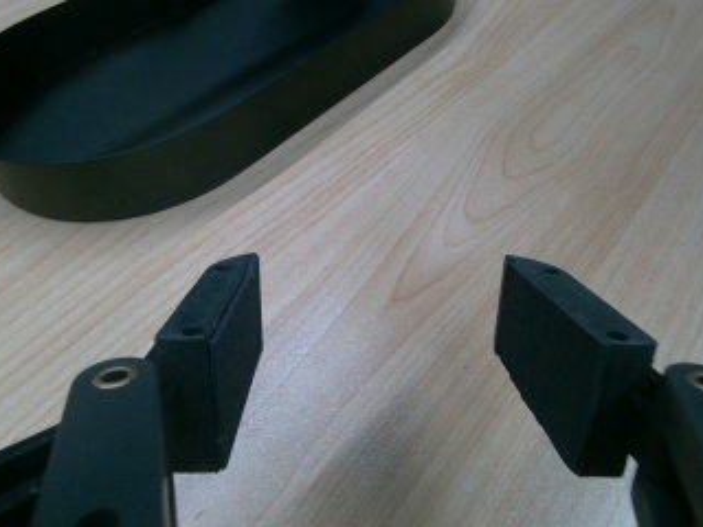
Measured from the camera, the closer of pixel (464, 130) and pixel (218, 277) is pixel (218, 277).
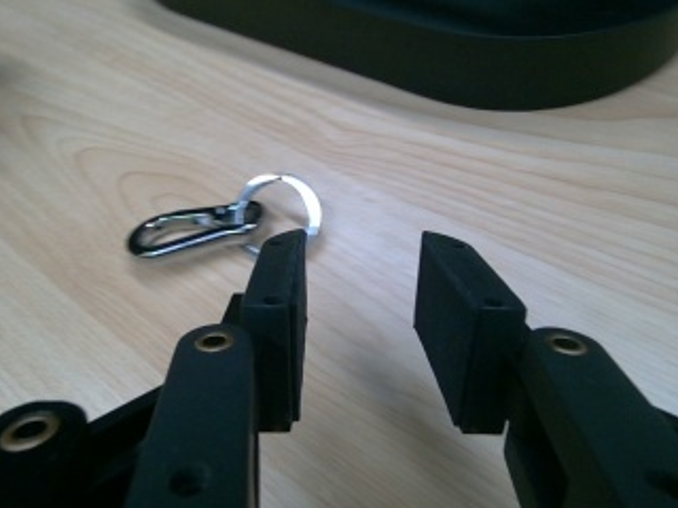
Measured from the camera, the closer of pixel (100, 79) and pixel (482, 206) is pixel (482, 206).
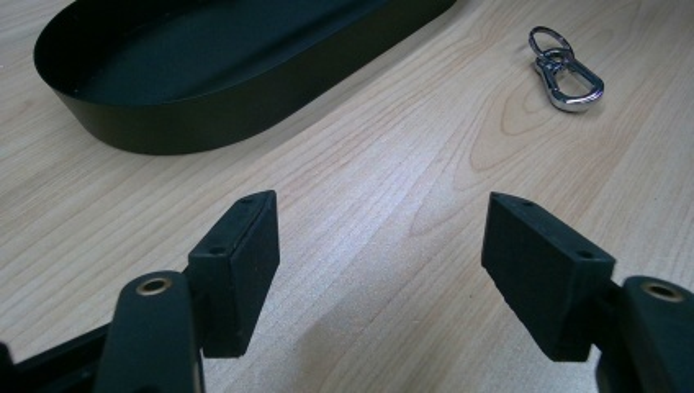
Measured from the camera, the closer of pixel (164, 197) and pixel (66, 305) is pixel (66, 305).
